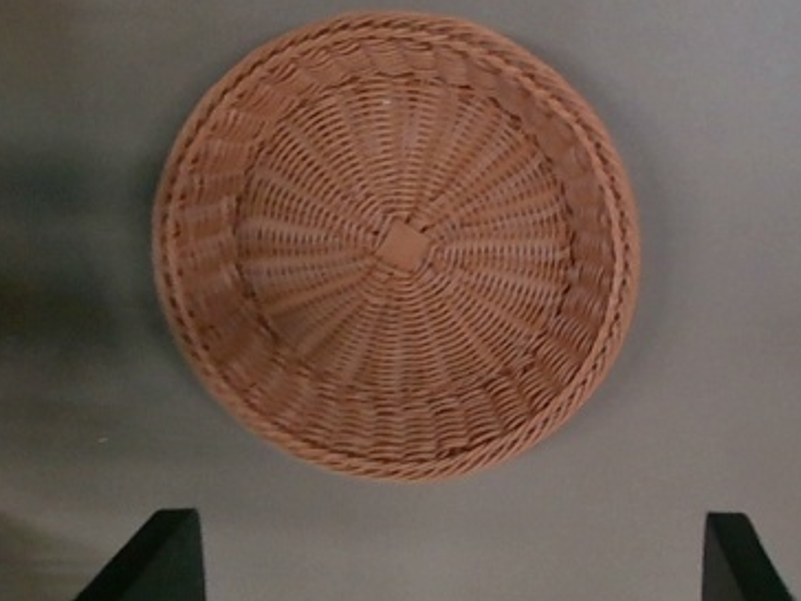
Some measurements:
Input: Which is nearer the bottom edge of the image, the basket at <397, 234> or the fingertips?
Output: The fingertips.
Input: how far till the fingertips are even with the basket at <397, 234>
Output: 39.3 centimeters.
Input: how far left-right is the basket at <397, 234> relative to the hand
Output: 6.7 centimeters left.
